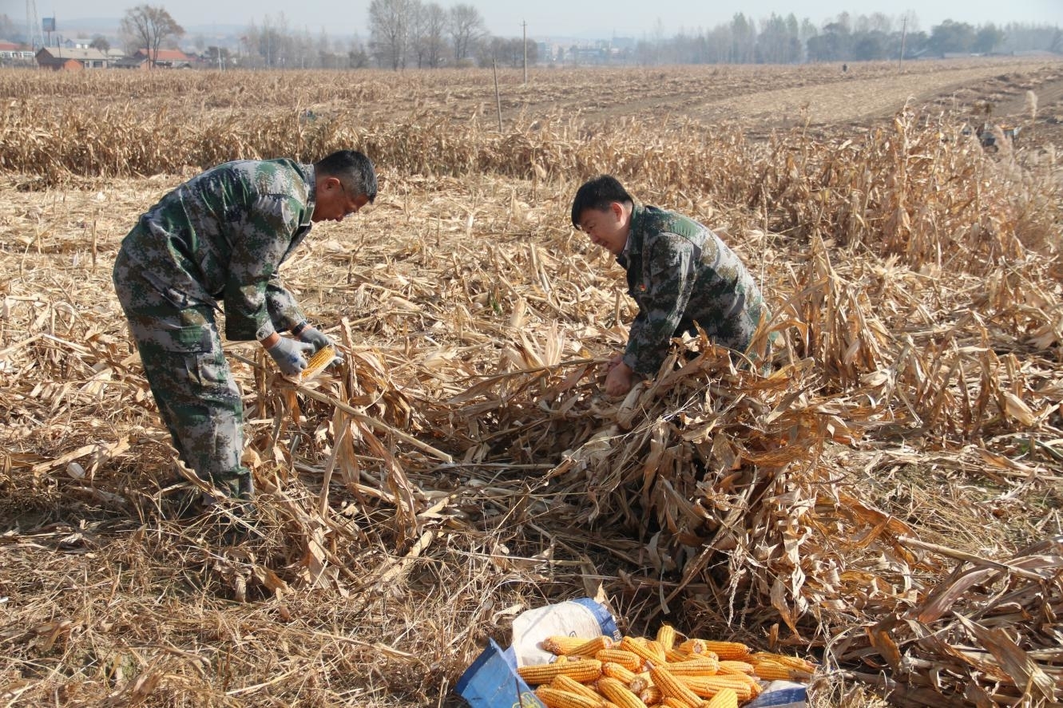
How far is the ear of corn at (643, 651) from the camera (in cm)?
259.2
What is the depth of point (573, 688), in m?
2.445
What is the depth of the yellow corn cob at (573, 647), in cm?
265.2
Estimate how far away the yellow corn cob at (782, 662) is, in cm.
261.7
